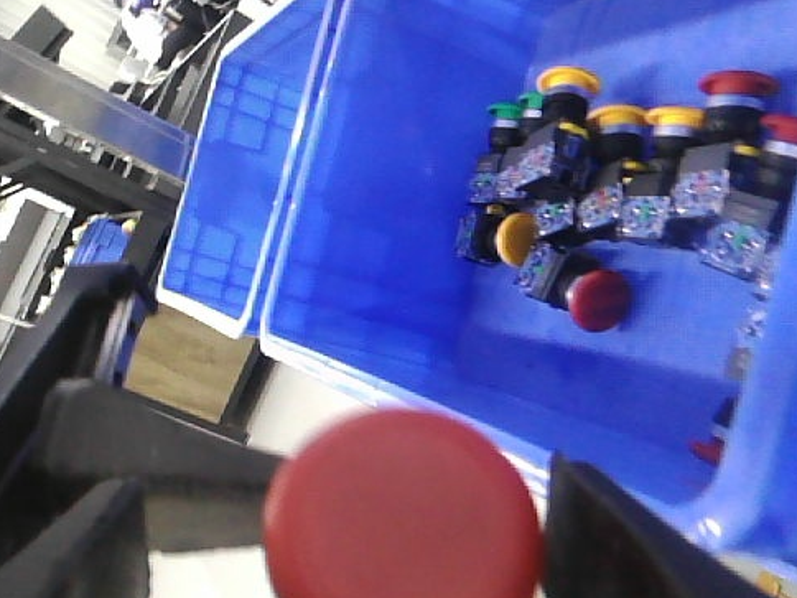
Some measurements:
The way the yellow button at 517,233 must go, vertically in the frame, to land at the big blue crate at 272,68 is up.
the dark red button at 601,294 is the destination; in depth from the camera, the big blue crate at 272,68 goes closer
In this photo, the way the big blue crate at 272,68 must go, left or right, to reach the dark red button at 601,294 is right.
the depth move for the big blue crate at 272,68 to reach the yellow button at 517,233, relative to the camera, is closer
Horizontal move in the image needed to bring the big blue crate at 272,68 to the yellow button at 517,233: right.
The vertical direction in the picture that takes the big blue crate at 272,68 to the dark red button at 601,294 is down.
